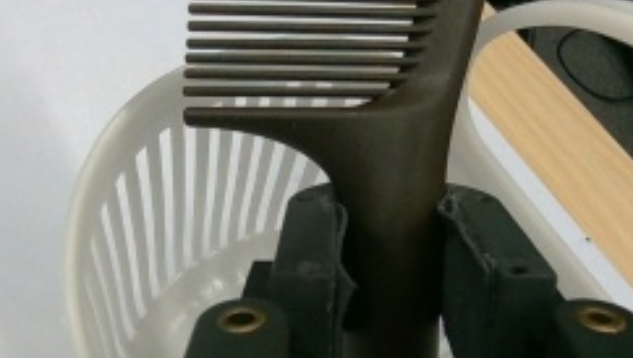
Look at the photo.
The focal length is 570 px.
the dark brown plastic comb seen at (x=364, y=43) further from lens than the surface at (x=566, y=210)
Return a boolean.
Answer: false
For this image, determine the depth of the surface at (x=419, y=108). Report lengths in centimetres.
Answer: 8.7 cm
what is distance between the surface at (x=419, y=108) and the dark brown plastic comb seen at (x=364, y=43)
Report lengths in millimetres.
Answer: 14 mm
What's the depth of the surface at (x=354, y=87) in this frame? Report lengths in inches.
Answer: 3.6 in
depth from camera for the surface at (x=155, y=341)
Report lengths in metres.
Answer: 0.175 m
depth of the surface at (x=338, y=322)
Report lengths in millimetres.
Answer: 76 mm
